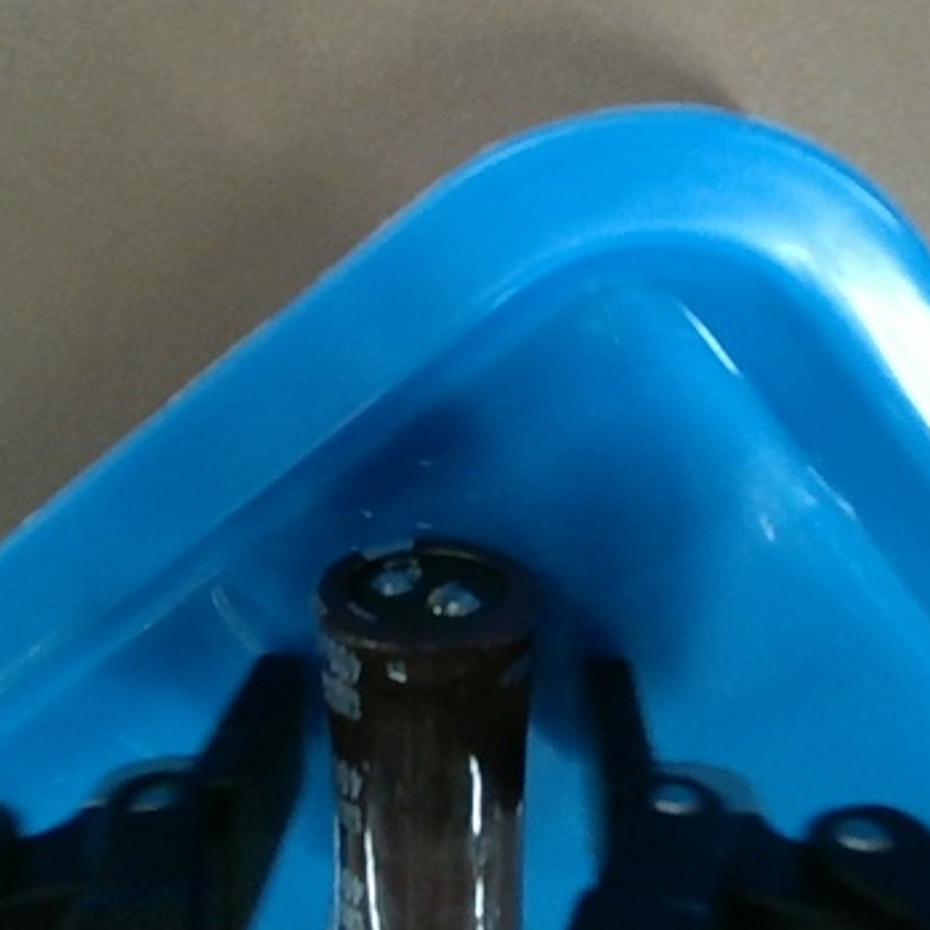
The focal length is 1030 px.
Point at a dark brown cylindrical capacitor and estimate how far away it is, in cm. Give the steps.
Position in the image: (423, 620)
Endpoints: (333, 762), (524, 762)
Apparent size = 524 - 333 = 191 px
Actual size ≈ 2.4 cm
Depth = focal length × actual size / apparent size = 1030 × 2.4 / 191 = 12.9 cm
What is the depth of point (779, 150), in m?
0.10
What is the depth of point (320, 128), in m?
0.14
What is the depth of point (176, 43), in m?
0.13
